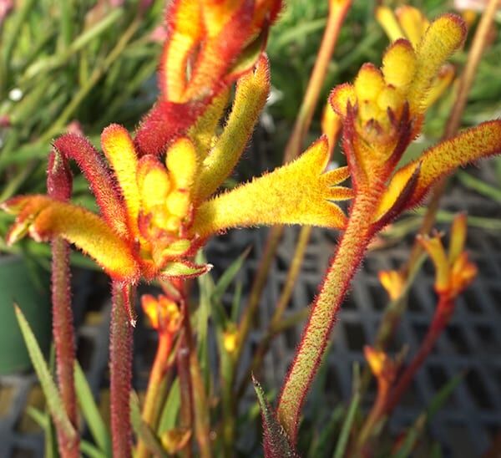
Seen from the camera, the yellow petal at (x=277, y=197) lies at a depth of 25 centimetres.
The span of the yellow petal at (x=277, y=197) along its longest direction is 4 centimetres.
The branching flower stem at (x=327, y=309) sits 24 centimetres from the camera.
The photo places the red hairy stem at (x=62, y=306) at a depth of 30 centimetres.
